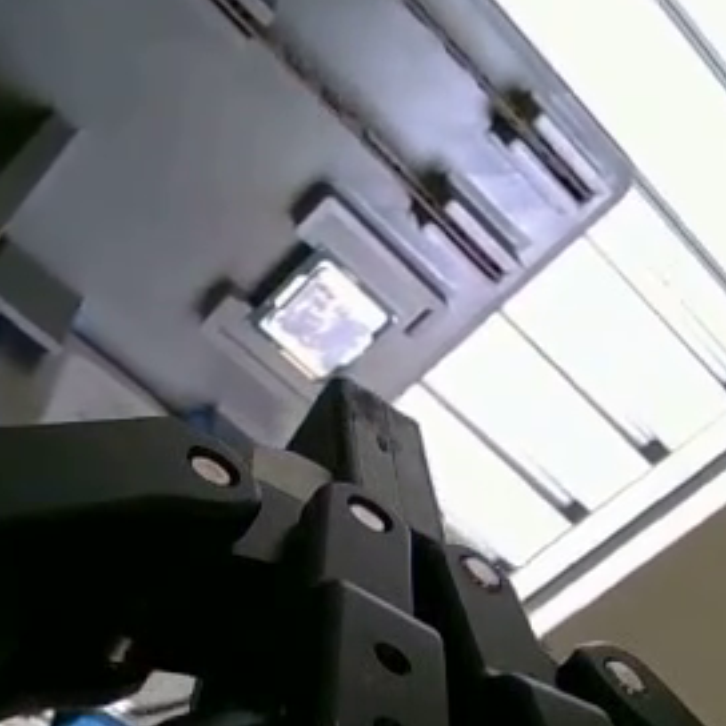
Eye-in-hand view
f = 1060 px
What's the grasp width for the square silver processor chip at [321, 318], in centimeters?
3.6 cm
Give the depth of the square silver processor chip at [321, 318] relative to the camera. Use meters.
0.355 m
